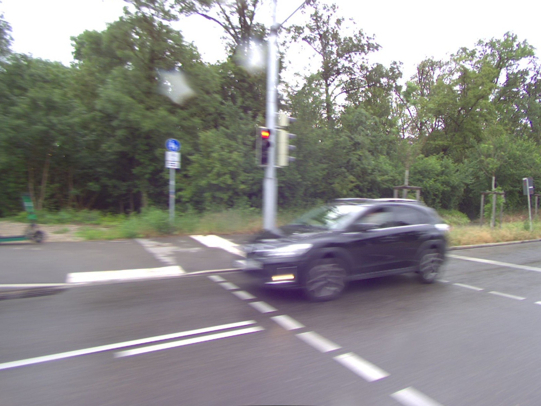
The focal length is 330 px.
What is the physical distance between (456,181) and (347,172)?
10.1 metres

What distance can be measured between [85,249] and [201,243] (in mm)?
2967

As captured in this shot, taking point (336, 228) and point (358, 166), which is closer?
point (336, 228)

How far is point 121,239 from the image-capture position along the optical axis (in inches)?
402

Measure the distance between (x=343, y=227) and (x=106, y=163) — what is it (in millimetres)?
14872

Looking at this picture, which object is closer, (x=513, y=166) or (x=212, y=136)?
(x=212, y=136)

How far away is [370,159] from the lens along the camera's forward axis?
65.5 ft

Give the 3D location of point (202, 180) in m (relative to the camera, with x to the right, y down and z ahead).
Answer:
(-2.85, -0.89, 14.09)

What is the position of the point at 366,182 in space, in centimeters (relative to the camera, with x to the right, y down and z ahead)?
(585, -119, 2007)

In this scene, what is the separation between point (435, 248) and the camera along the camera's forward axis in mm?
6468

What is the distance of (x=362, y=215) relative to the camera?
7491mm

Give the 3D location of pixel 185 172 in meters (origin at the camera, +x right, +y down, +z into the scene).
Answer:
(-4.12, -1.45, 16.40)

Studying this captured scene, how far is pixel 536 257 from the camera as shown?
9226mm

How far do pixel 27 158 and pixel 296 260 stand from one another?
588 inches

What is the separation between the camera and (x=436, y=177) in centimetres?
2549

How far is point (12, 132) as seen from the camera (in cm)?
1316

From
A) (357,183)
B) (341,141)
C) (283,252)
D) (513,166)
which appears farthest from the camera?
(513,166)

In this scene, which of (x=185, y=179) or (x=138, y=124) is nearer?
(x=138, y=124)

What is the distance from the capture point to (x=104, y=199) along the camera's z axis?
20.5m

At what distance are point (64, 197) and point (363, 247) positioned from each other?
1639cm

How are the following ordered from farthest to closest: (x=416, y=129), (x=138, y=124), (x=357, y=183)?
1. (x=357, y=183)
2. (x=138, y=124)
3. (x=416, y=129)

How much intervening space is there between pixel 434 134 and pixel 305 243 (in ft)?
106

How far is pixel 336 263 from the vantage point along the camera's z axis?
5.25m
